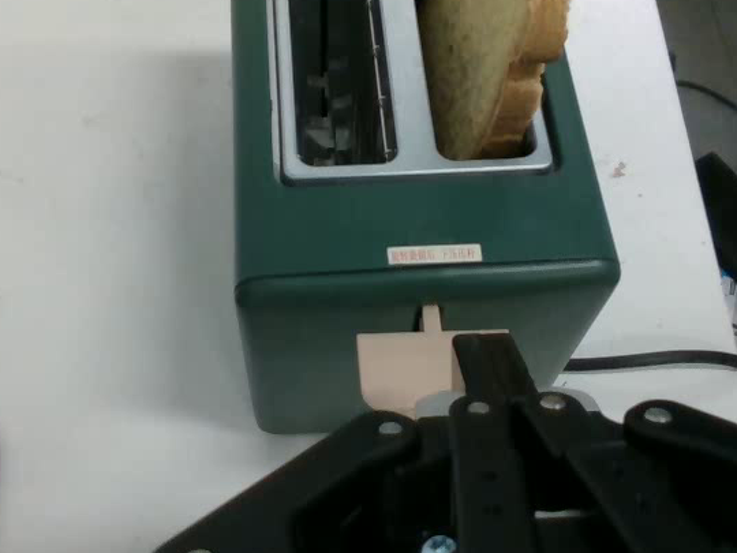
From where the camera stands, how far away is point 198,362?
0.408m

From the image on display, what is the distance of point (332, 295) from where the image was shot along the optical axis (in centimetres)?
26.0

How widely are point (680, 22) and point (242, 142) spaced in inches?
46.82

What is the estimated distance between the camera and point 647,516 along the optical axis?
4.21 inches

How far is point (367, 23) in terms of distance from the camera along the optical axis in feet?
1.116

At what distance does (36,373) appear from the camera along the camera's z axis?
40.1 centimetres

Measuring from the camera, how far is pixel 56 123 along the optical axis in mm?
473

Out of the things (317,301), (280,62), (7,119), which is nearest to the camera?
(317,301)

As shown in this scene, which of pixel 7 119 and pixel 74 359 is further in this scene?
pixel 7 119

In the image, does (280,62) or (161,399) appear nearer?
(280,62)

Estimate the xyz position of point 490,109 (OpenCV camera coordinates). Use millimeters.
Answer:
(43, -58, 291)

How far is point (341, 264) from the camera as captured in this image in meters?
0.259

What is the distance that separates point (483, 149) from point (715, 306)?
207mm

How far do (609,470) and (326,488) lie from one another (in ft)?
0.136

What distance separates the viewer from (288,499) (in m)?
0.123

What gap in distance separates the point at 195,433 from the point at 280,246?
0.537 feet

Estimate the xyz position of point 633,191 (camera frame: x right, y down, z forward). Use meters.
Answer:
(0.149, -0.048, 0.471)

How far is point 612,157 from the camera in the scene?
0.482 meters

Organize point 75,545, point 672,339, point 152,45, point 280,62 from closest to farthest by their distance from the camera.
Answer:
1. point 280,62
2. point 75,545
3. point 672,339
4. point 152,45

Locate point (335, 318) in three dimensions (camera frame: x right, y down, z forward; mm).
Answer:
(-11, 14, 271)

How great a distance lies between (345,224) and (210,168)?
0.218 metres

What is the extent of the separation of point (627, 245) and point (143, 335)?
26.1 cm
